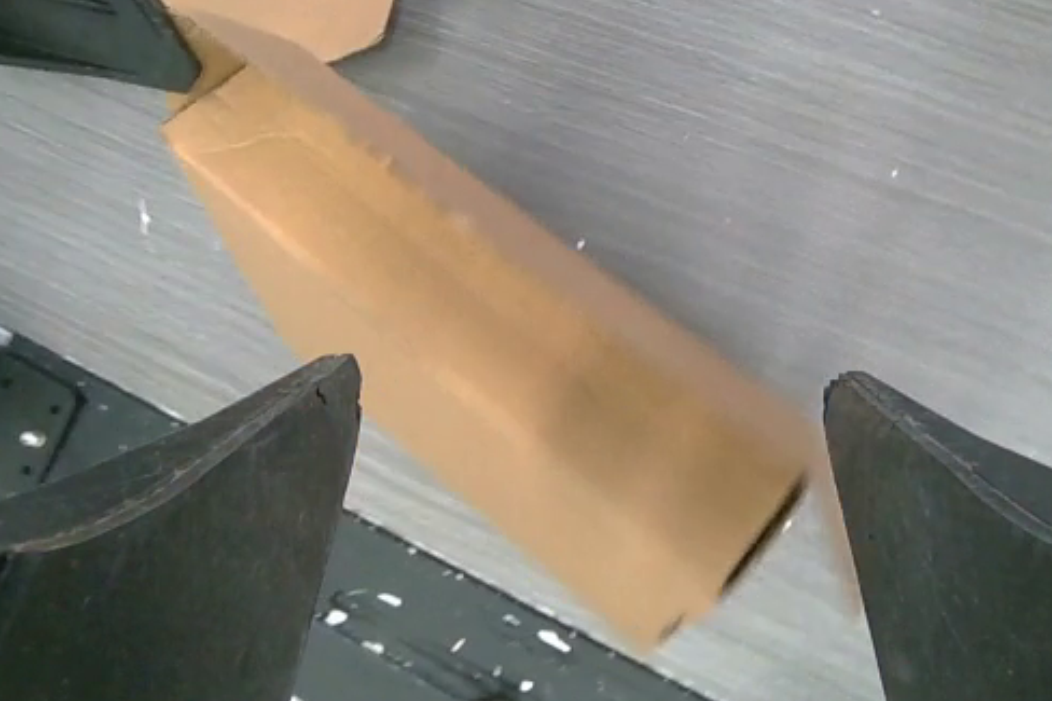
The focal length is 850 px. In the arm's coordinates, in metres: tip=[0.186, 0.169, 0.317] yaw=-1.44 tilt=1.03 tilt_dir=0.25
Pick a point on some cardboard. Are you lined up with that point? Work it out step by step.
Cardboard: at (637, 466)
Where the gripper would land, going straight down: (666, 394)
Offset right in the image: about -0.009 m
Offset up in the image: about -0.021 m
Image right, in the arm's axes = (cos(yaw), sin(yaw)) = (cos(-1.44), sin(-1.44)) = (0.130, -0.991)
Image up, in the arm's axes = (-sin(yaw), cos(yaw)) = (0.991, 0.130)
Move = offset right * image right + offset up * image up = -0.009 * (0.130, -0.991) + (-0.021) * (0.991, 0.130) = (-0.022, 0.006) m
New position = tip + move = (0.186, 0.169) + (-0.022, 0.006) = (0.164, 0.175) m
Distance to move = sqrt((-0.022)^2 + 0.006^2) = 0.023 m
Lined up (within 0.02 m)? 0.023 >= 0.02, so no
